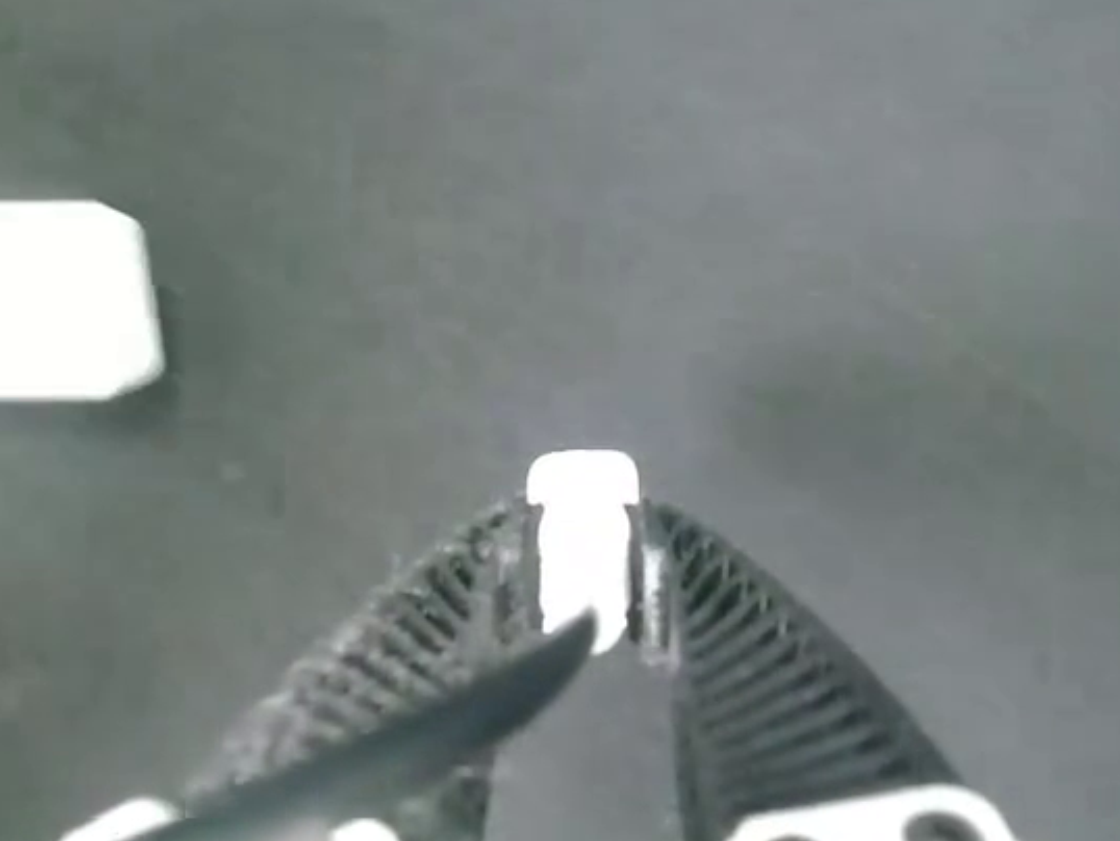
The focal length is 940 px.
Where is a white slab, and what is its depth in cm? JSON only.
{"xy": [59, 302], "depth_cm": 16.8}
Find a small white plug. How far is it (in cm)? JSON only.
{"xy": [581, 498], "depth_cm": 12.6}
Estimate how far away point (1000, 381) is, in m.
0.178
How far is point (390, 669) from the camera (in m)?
0.096
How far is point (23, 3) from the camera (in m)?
0.157
